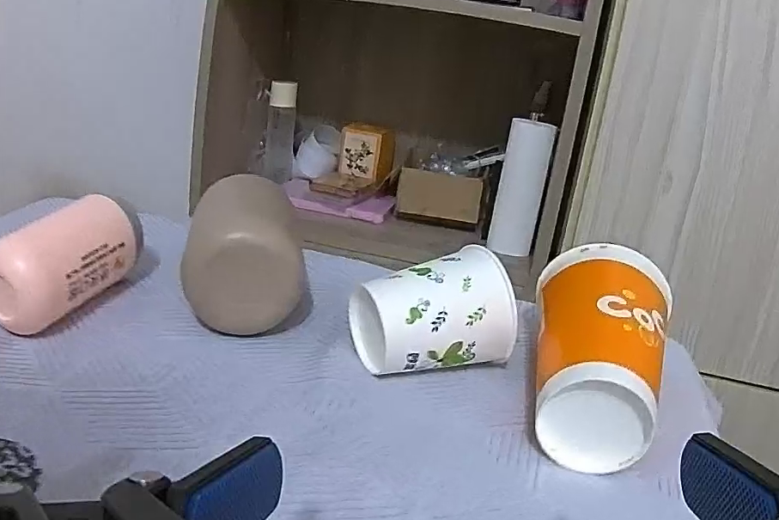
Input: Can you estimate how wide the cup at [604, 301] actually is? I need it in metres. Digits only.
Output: 0.067
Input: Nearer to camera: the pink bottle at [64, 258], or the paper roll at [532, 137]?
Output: pink bottle
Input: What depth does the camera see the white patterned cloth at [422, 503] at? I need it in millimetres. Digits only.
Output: 275
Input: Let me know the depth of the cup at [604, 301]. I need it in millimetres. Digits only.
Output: 355
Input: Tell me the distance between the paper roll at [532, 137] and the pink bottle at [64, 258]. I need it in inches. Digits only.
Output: 23.9
